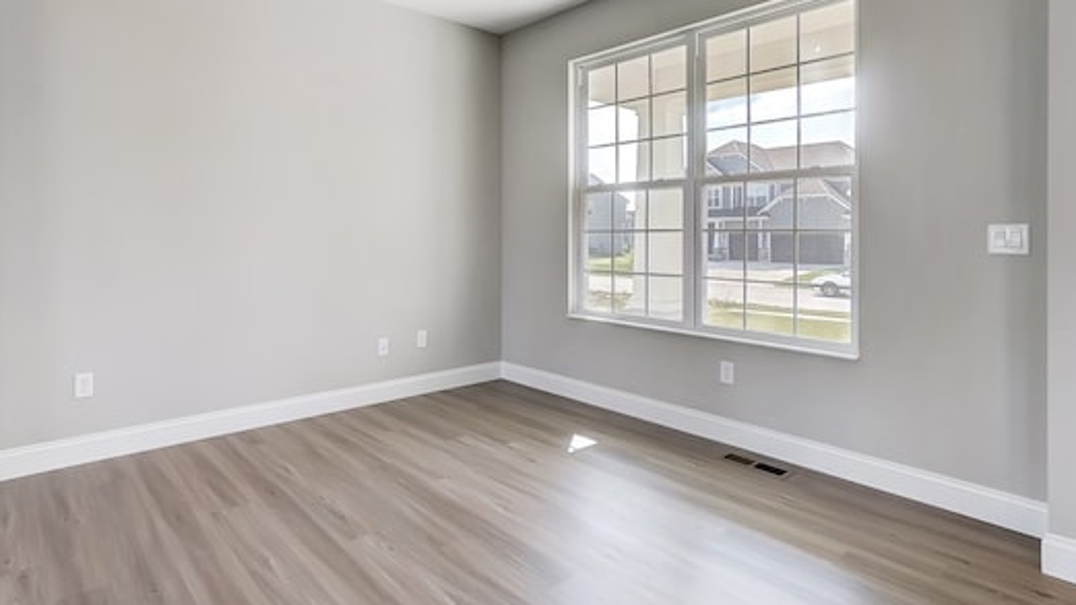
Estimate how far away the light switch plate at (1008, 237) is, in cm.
239.1
